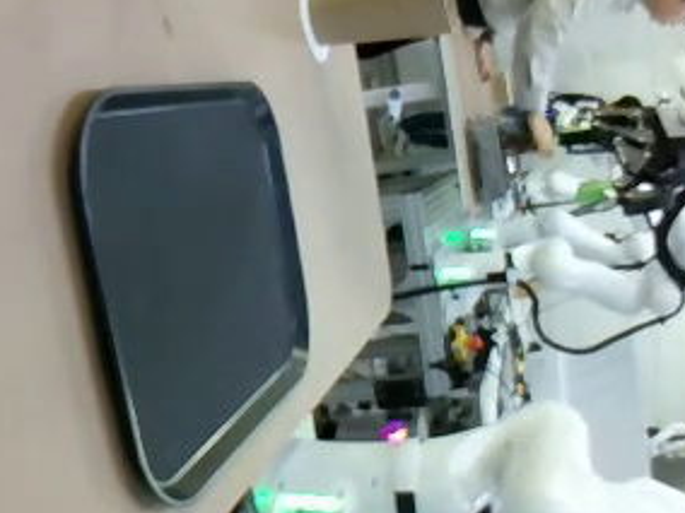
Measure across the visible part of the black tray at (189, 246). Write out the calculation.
Physical size: about 26.0 cm
Opposite edges: (162, 90), (227, 457)
Size in the image = sqrt((227 - 162)^2 + (457 - 90)^2) = 373 px
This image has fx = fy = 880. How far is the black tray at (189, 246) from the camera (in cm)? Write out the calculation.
Depth = focal length * physical size / size in the image = 880 * 26.0 / 373 = 61.3 cm
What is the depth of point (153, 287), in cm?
55.5
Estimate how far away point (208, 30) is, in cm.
68.5
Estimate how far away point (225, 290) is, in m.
0.666
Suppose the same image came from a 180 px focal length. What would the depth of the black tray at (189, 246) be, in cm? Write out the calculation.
Depth = focal length * physical size / size in the image = 180 * 26.0 / 373 = 12.5 cm
